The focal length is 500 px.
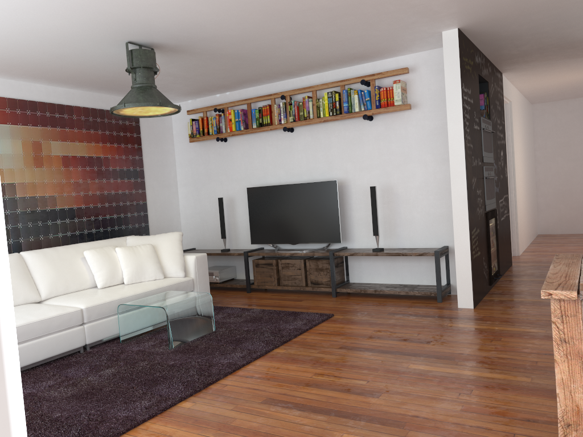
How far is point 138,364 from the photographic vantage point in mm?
3635

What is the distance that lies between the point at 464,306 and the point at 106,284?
3316 millimetres

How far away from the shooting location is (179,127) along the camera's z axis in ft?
22.7

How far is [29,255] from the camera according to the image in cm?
444

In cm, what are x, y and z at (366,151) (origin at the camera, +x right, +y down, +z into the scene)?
(82, -74, 556)

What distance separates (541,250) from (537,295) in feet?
10.4

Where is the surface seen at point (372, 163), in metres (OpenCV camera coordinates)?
(0.88, -0.61, 5.54)

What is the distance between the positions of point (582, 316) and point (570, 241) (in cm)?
751

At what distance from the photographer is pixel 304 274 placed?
5.76 meters

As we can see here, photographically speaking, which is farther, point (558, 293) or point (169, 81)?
point (169, 81)

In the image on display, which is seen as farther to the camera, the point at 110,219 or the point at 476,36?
the point at 110,219

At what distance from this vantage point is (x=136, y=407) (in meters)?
2.87

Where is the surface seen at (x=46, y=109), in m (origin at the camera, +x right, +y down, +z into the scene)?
(-2.61, -1.16, 5.37)

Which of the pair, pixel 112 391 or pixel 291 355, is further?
pixel 291 355

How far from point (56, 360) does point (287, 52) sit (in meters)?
3.34

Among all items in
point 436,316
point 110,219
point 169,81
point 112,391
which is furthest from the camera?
point 110,219

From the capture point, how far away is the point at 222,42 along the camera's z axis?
436 cm

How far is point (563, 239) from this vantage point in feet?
29.0

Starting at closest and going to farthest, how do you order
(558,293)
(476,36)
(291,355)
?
(558,293) → (291,355) → (476,36)

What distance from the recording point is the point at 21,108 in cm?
514

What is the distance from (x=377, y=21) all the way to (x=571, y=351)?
3066 mm

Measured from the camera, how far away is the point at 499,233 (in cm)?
590

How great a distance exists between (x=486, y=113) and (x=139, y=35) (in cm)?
373
